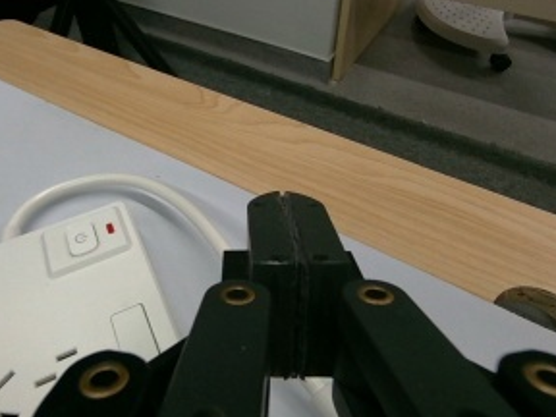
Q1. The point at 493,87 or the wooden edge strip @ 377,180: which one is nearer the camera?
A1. the wooden edge strip @ 377,180

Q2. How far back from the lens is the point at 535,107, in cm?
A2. 136.2 centimetres

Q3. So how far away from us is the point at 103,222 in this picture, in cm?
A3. 19.7 centimetres

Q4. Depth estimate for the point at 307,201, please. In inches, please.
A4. 4.7 inches

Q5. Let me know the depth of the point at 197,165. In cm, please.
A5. 29.2 centimetres

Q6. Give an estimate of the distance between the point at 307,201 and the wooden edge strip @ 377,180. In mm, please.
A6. 179 millimetres

